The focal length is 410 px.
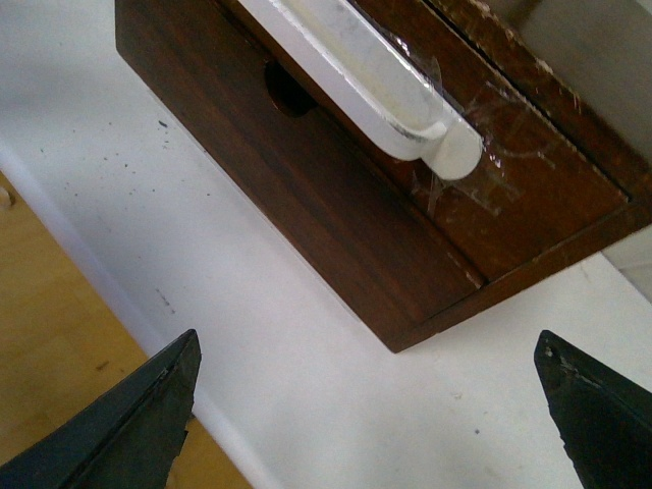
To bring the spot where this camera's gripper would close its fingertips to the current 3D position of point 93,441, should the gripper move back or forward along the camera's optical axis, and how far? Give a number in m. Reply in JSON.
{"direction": "back", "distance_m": 0.037}

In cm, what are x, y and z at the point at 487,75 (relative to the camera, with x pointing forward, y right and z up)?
(17.2, 6.9, 7.4)

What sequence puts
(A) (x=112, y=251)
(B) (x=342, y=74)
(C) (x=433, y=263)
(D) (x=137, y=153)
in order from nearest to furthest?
(B) (x=342, y=74)
(C) (x=433, y=263)
(A) (x=112, y=251)
(D) (x=137, y=153)

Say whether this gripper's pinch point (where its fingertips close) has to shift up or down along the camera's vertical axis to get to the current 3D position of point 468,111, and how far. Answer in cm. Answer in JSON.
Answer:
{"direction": "up", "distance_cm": 8.5}

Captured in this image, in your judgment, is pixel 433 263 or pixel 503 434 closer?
pixel 433 263

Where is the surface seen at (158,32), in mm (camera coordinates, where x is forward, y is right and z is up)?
(297, -124, 161)

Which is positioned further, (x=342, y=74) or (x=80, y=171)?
(x=80, y=171)

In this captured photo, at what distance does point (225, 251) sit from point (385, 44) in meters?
0.182

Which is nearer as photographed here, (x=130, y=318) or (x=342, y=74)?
(x=342, y=74)

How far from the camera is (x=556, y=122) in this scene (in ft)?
0.539

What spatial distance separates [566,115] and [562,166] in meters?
0.021

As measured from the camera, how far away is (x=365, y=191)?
24.2 cm

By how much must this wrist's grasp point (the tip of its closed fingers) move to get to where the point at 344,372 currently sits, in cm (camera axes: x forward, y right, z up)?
(19.5, 0.6, -6.7)

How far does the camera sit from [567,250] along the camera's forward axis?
0.186 meters

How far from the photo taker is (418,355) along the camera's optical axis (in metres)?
0.330

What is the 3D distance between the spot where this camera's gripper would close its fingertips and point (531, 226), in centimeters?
13.2

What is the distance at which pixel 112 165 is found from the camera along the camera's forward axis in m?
0.301

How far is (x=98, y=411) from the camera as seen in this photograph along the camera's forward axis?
7.1 centimetres

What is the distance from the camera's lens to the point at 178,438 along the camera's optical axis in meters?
0.089

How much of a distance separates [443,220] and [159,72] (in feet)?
0.847

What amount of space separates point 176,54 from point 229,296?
182 millimetres

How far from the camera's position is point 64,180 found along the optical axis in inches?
11.08

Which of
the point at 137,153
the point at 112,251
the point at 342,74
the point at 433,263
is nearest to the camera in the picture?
the point at 342,74

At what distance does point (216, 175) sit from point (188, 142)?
3.9cm

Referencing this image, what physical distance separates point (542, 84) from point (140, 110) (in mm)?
302

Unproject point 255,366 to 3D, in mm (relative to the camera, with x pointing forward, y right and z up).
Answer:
(272, -48, -78)

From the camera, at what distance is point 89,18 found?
0.364 m
